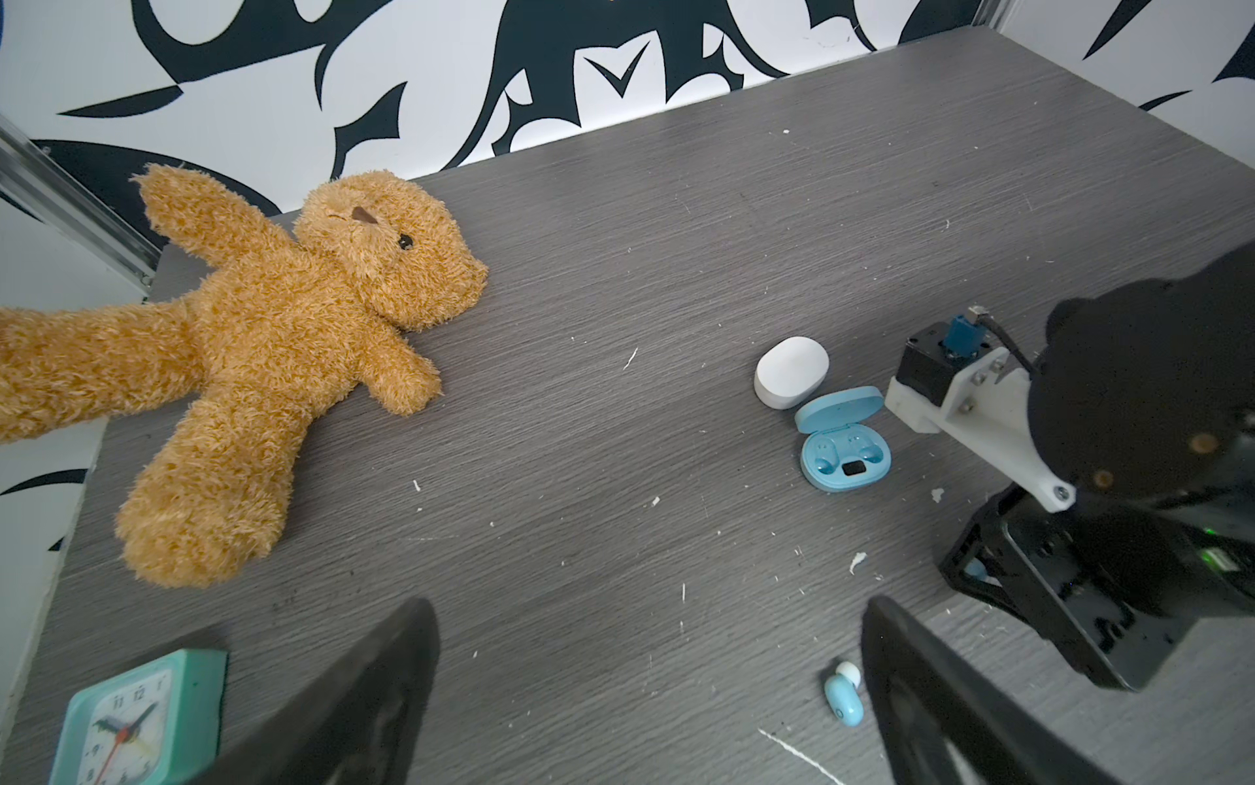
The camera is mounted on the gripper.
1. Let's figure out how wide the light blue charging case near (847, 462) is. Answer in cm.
approx. 5.4cm
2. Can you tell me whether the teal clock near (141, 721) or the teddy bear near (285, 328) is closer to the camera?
the teal clock
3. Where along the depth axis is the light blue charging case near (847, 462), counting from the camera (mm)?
approx. 300mm
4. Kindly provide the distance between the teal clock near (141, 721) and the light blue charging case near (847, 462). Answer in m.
approx. 0.432m
